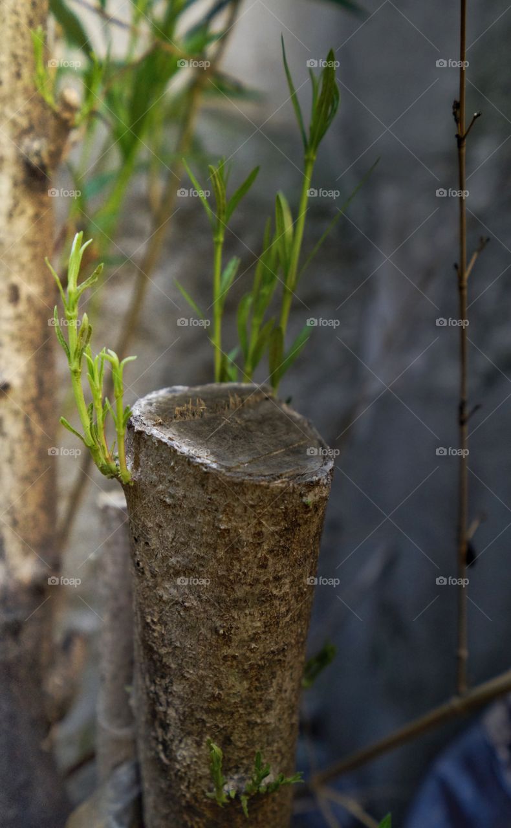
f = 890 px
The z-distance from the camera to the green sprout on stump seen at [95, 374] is 13.5 in.
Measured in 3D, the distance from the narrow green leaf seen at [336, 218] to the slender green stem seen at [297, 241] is 1.2 in.
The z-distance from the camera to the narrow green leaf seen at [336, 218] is 14.7 in.
